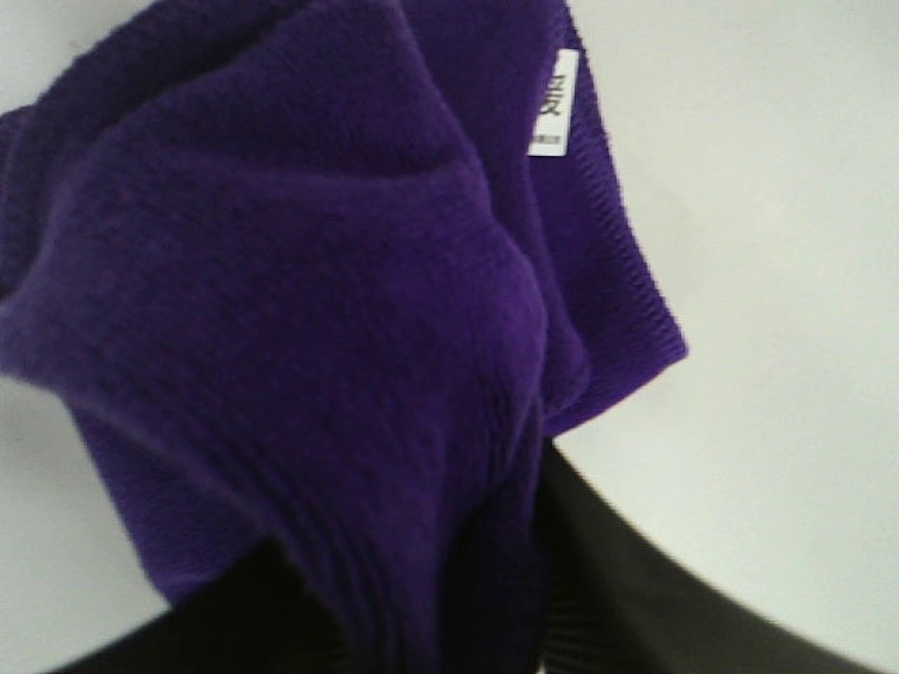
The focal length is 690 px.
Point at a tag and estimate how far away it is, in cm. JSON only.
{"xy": [556, 101], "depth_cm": 17.8}
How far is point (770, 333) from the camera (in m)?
0.21
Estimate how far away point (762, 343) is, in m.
0.21
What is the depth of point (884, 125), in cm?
21.7
